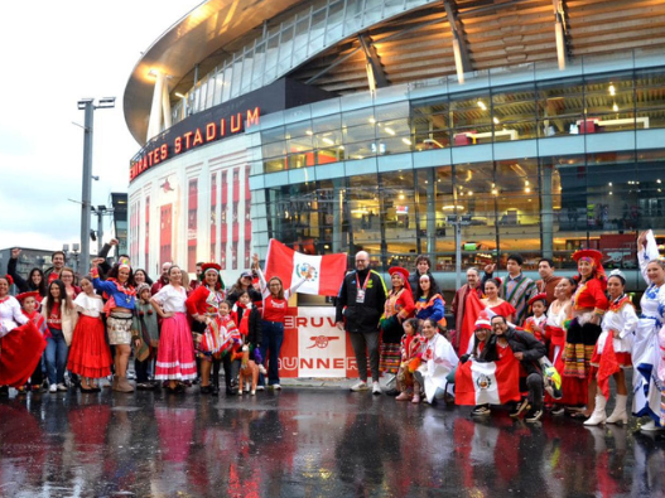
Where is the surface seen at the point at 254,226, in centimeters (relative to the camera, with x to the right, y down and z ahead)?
(-422, -122, 3826)

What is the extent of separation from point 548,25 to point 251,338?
90.6 ft

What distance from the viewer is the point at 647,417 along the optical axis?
29.1 feet

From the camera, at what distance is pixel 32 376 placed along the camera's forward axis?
438 inches

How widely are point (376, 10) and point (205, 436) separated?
1256 inches

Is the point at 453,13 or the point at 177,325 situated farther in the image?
the point at 453,13

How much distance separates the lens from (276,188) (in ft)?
120

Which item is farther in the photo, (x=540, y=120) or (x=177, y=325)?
(x=540, y=120)

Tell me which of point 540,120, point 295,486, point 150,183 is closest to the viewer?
point 295,486

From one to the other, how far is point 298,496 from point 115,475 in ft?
5.20

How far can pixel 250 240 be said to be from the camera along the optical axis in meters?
39.3

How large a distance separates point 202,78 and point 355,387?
41.9 m

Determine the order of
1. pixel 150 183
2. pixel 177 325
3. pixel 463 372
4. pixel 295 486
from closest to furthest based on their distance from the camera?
pixel 295 486, pixel 463 372, pixel 177 325, pixel 150 183

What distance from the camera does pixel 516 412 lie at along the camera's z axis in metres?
8.84

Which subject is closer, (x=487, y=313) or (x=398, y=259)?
(x=487, y=313)

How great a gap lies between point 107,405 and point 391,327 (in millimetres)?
4312

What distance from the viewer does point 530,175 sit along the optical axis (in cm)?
3116

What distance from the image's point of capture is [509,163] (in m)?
31.3

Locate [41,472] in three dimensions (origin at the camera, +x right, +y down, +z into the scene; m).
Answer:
(-2.40, 1.84, 5.78)

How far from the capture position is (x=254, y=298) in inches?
458

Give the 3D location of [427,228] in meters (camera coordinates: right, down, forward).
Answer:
(4.37, -0.94, 33.24)

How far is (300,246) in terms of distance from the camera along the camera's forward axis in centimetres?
3550

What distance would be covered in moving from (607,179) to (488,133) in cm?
525
